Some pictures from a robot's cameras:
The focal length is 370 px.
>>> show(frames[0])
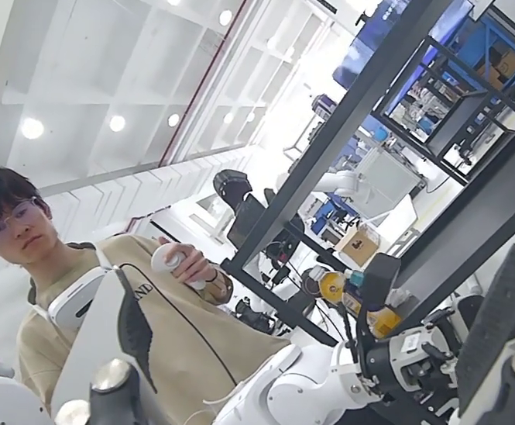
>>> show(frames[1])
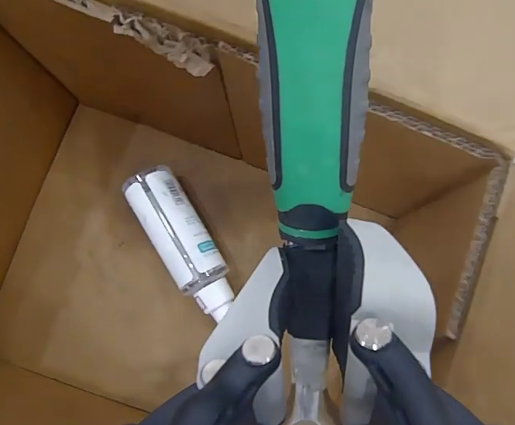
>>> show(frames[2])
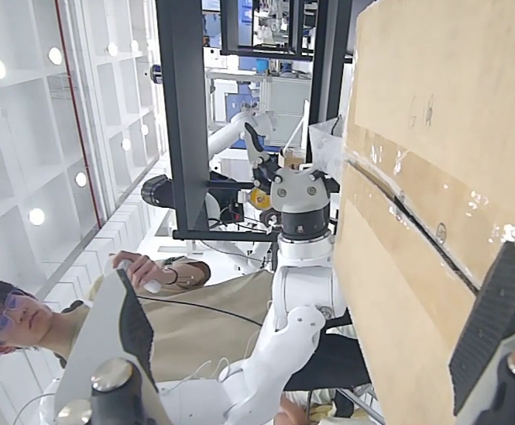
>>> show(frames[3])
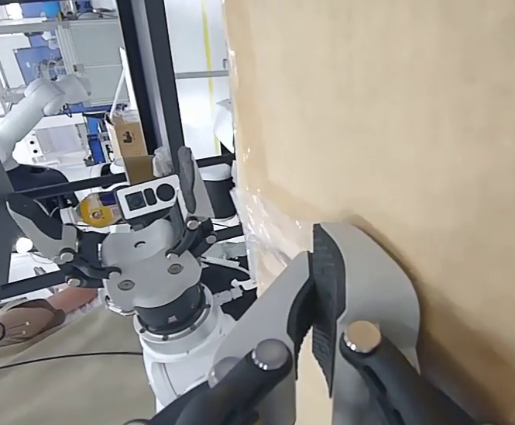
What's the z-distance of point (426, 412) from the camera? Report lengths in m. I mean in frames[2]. Maybe 0.152 m.
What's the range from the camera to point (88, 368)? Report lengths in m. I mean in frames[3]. 0.903 m or so.
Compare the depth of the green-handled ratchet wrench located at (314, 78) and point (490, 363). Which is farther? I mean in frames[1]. Point (490, 363) is the more distant one.
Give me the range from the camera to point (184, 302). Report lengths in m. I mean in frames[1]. Estimated at 0.312 m.
